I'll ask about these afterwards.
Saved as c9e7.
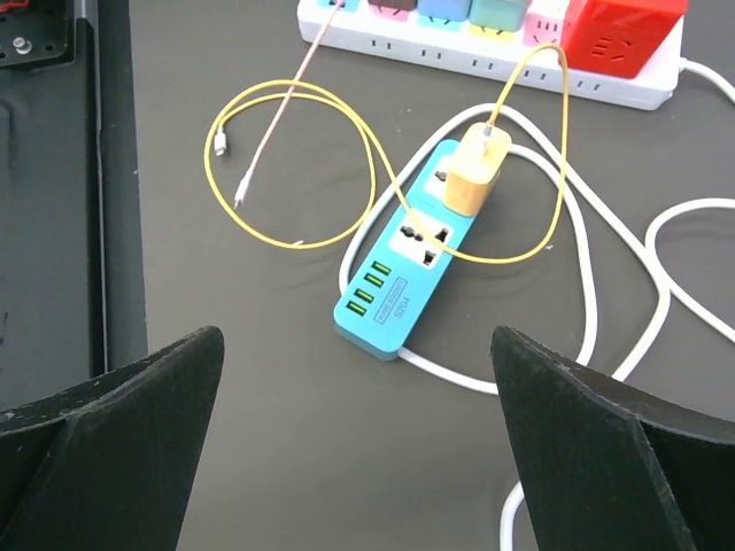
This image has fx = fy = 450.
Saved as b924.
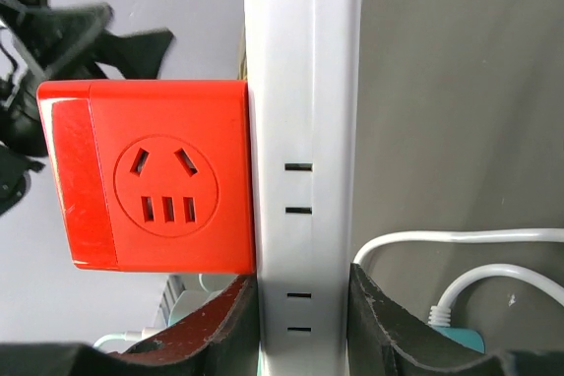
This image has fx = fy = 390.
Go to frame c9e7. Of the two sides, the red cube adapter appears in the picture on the right.
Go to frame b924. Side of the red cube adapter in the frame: left.
